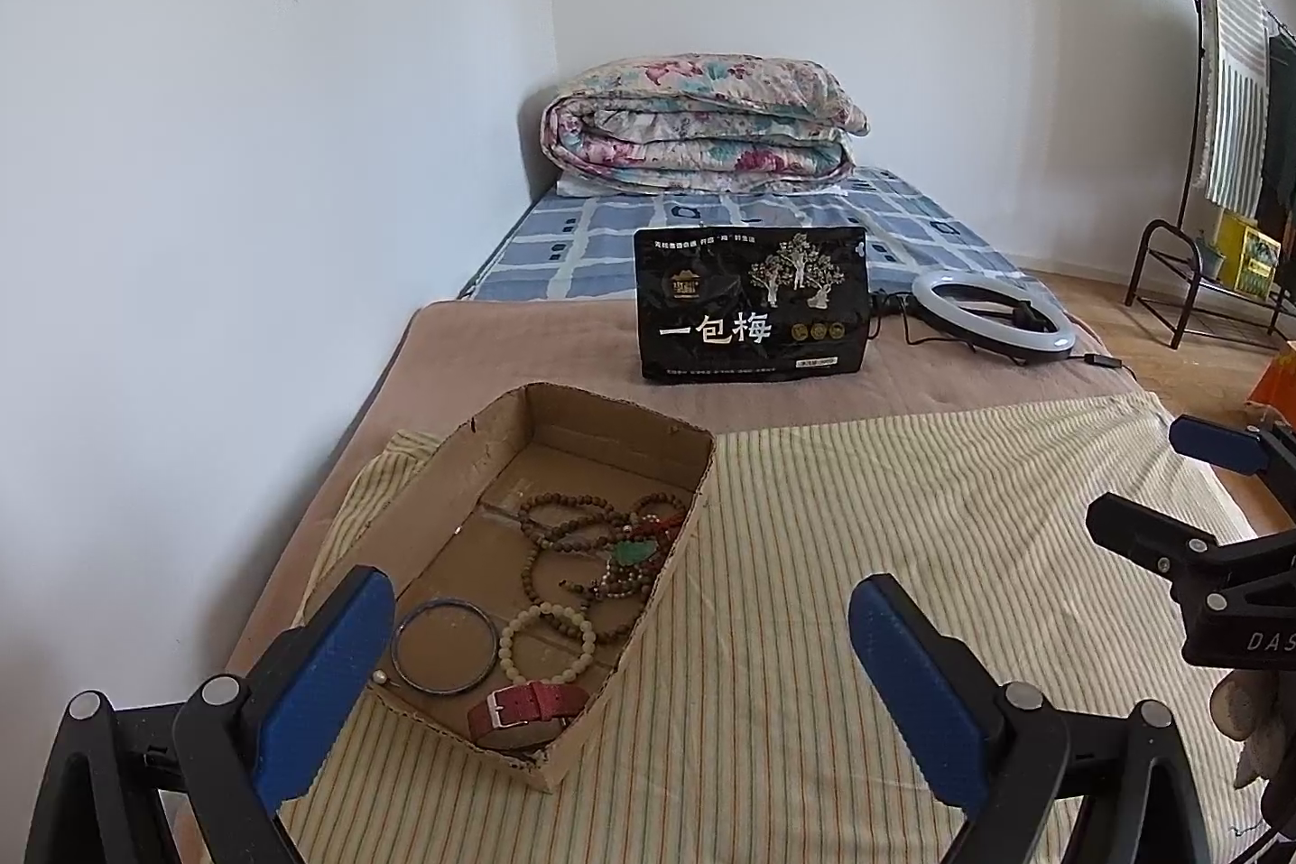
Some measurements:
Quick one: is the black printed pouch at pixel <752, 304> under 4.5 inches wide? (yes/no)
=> No
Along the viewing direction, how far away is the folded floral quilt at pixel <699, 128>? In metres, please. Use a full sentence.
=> The distance between the lens and the folded floral quilt at pixel <699, 128> is 1.107 metres.
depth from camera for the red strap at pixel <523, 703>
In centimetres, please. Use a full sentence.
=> From the viewpoint of this photo, the red strap at pixel <523, 703> is 23.5 centimetres away.
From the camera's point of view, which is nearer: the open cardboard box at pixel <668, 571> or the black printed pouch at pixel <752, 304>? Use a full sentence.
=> Out of the open cardboard box at pixel <668, 571> and the black printed pouch at pixel <752, 304>, closest to the camera is the open cardboard box.
